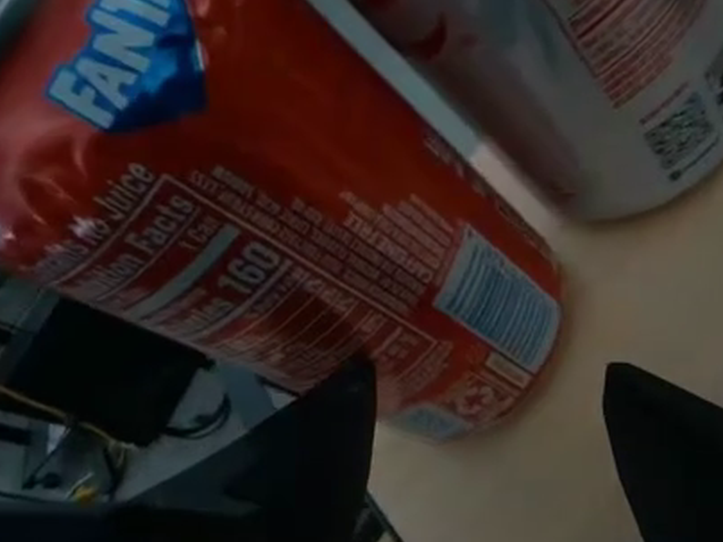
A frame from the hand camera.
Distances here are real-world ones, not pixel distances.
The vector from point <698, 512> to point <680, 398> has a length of 1.8 cm.
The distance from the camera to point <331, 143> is 8.9 cm.
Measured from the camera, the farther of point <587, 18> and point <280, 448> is point <587, 18>.
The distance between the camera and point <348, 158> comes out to 9.1 cm.
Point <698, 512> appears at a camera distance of 6.9 cm.
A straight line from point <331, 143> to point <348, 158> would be 0.4 cm long.
